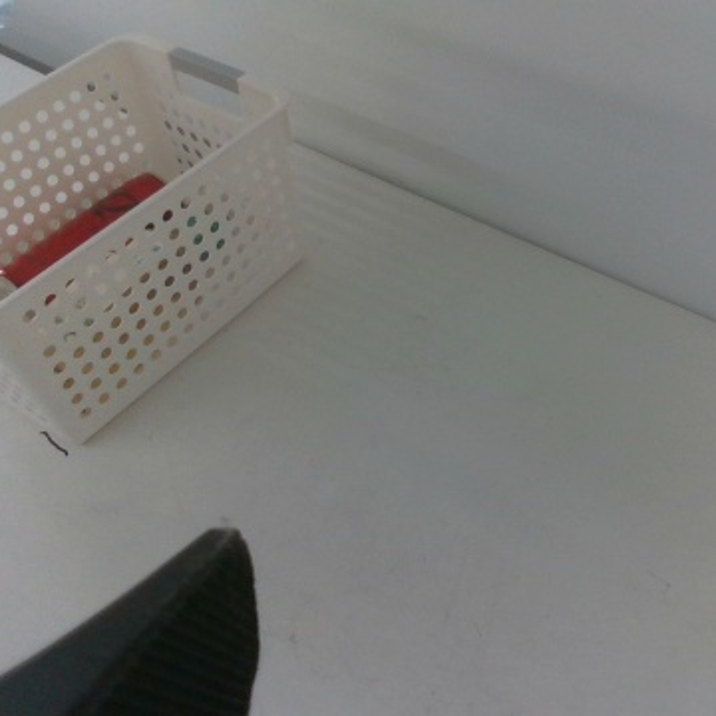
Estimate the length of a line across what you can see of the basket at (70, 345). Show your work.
Real size ≈ 21.3 cm
Edge pixels: (1, 107), (199, 344)
Size in the image = √((199 − 1)² + (344 − 107)²) = 309 px
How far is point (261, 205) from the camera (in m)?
0.656
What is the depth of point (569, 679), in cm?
51.1
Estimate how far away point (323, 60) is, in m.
0.776
